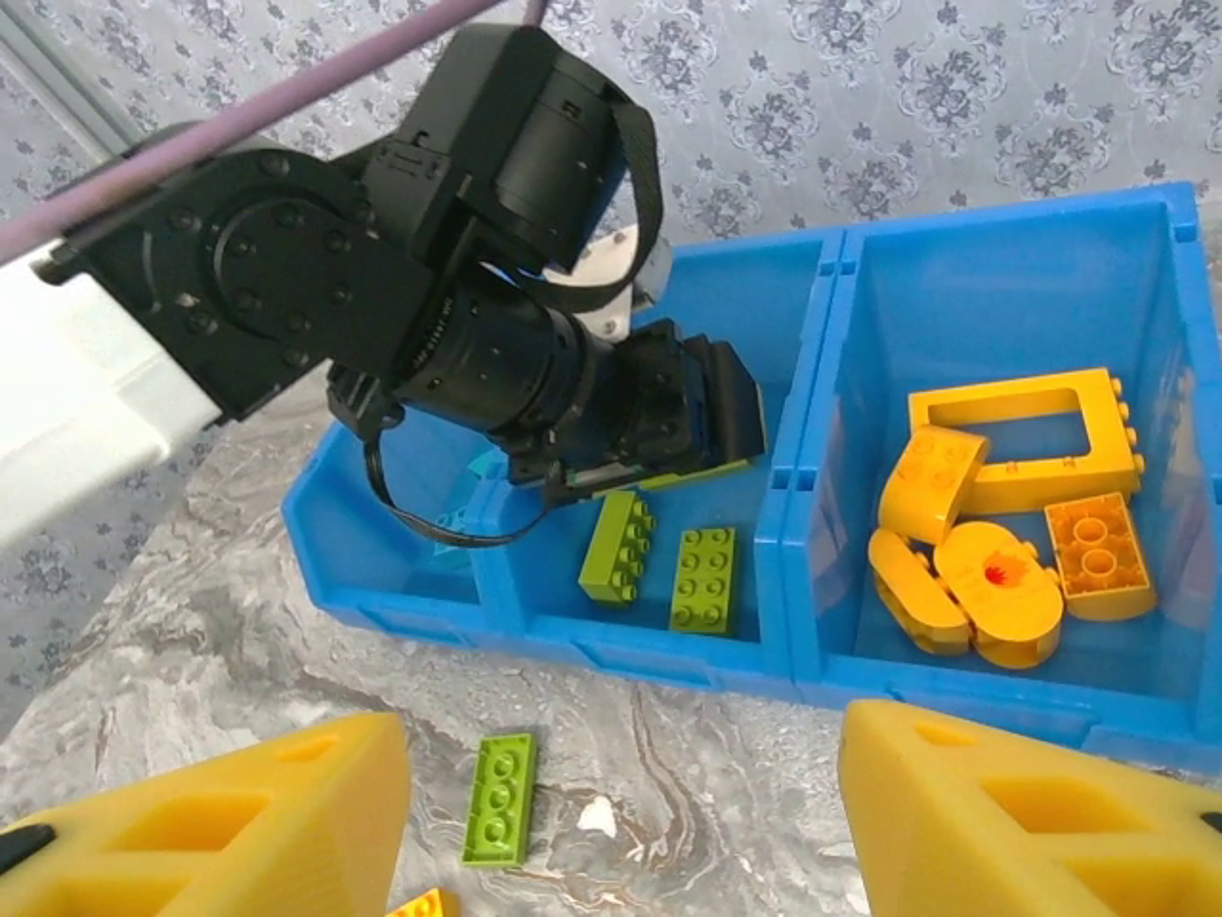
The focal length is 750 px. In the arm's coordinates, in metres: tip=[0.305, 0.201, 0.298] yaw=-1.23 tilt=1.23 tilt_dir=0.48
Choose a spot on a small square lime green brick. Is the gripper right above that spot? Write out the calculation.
Small square lime green brick: pixel (701, 597)
Going straight down, the gripper lands: below the picture
Error right in the picture: about -0.051 m
Error up in the picture: about 0.185 m
Picture right, in the arm's axes = (cos(yaw), sin(yaw)) = (cos(-1.23), sin(-1.23)) = (0.334, -0.942)
Picture up, in the arm's axes = (-sin(yaw), cos(yaw)) = (0.942, 0.334)
Move = error right * picture right + error up * picture up = -0.051 * (0.334, -0.942) + 0.185 * (0.942, 0.334) = (0.157, 0.110) m
New position = tip + move = (0.305, 0.201) + (0.157, 0.110) = (0.462, 0.311) m
Distance to move = sqrt(0.157^2 + 0.110^2) = 0.192 m
Lined up (within 0.02 m)? 0.192 >= 0.02, so no
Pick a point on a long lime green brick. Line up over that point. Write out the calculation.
Long lime green brick: pixel (499, 820)
Going straight down, the gripper lands: below the picture
Error right in the picture: about -0.173 m
Error up in the picture: about 0.091 m
Picture right, in the arm's axes = (cos(yaw), sin(yaw)) = (cos(-1.23), sin(-1.23)) = (0.334, -0.942)
Picture up, in the arm's axes = (-sin(yaw), cos(yaw)) = (0.942, 0.334)
Move = error right * picture right + error up * picture up = -0.173 * (0.334, -0.942) + 0.091 * (0.942, 0.334) = (0.028, 0.193) m
New position = tip + move = (0.305, 0.201) + (0.028, 0.193) = (0.333, 0.394) m
Distance to move = sqrt(0.028^2 + 0.193^2) = 0.195 m
Lined up before the move (within 0.02 m)? 0.195 >= 0.02, so no
